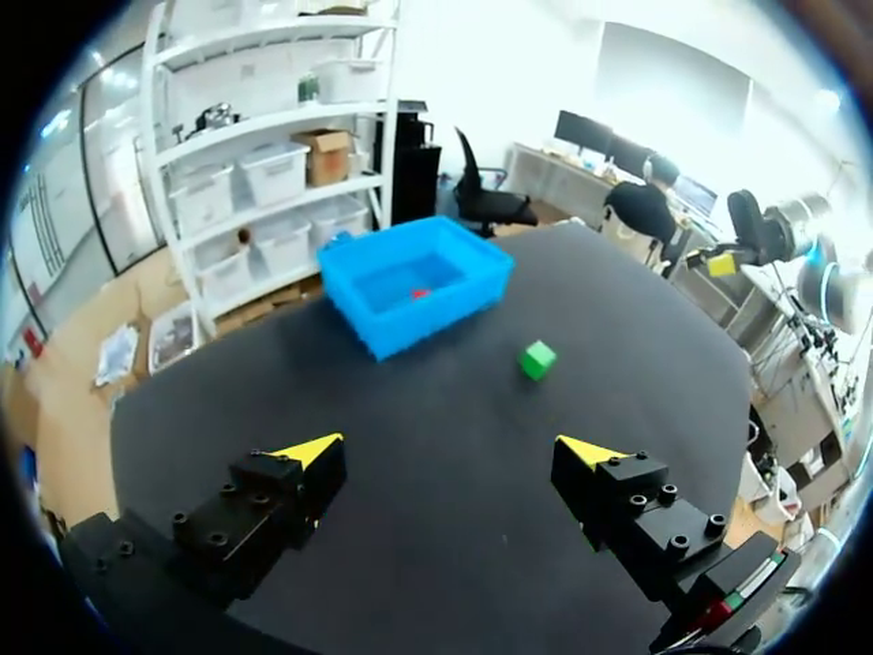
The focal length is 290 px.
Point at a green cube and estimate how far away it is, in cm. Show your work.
Location: (539, 358)
Edge pixels: (525, 371), (548, 348)
Size in the image = √((548 − 525)² + (371 − 348)²) = 33 px
Actual size ≈ 4.0 cm
Depth = focal length × actual size / size in the image = 290 × 4.0 / 33 = 35.2 cm
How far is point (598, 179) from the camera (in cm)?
191.9
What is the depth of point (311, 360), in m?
0.32
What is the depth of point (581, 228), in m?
0.74
